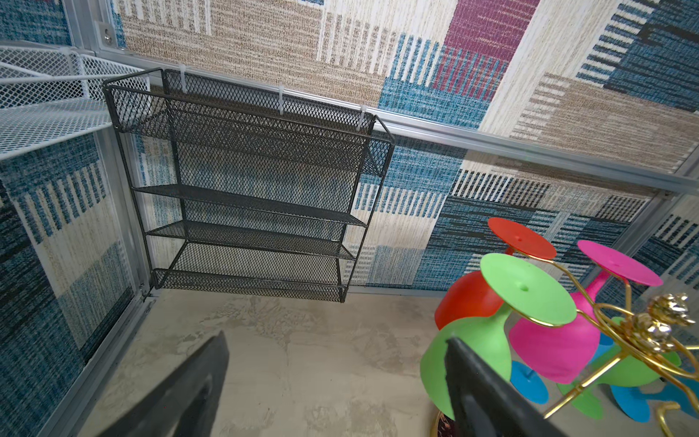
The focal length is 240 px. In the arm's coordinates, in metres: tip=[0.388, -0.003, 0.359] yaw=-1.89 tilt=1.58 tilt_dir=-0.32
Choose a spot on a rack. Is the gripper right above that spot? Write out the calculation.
Rack: at (289, 214)
Going straight down, the gripper lands: below the image
Gap right in the image ≈ -0.055 m
Gap up in the image ≈ 0.323 m
Image right, in the arm's axes = (cos(yaw), sin(yaw)) = (cos(-1.89), sin(-1.89)) = (-0.314, -0.949)
Image up, in the arm's axes = (-sin(yaw), cos(yaw)) = (0.949, -0.314)
Move = gap right · image right + gap up · image up = -0.055 · (-0.314, -0.949) + 0.323 · (0.949, -0.314) = (0.324, -0.049) m
New position = tip + move = (0.388, -0.003) + (0.324, -0.049) = (0.712, -0.052) m
Distance to move = √(0.324² + (-0.049)²) = 0.328 m
Lined up (within 0.02 m)? 0.328 ≥ 0.02, so no
